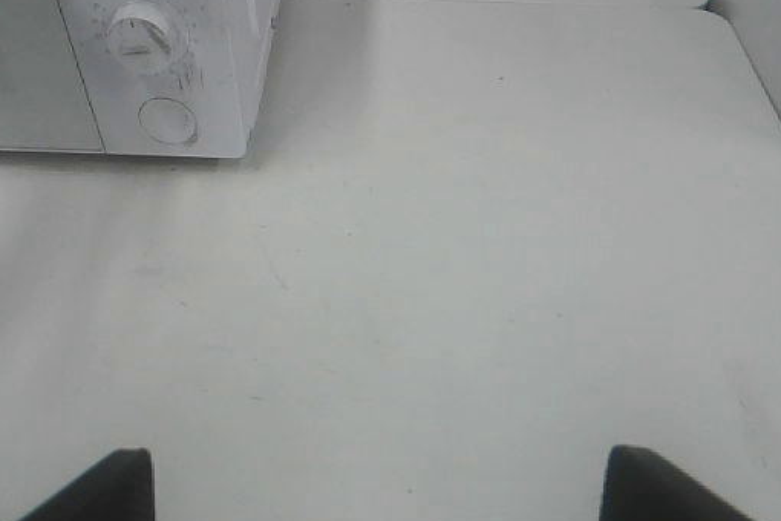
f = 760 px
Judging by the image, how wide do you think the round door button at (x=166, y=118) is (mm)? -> 35mm or so.
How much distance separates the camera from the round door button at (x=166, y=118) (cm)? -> Maybe 49.0cm.
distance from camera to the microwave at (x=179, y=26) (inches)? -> 17.3in from the camera.
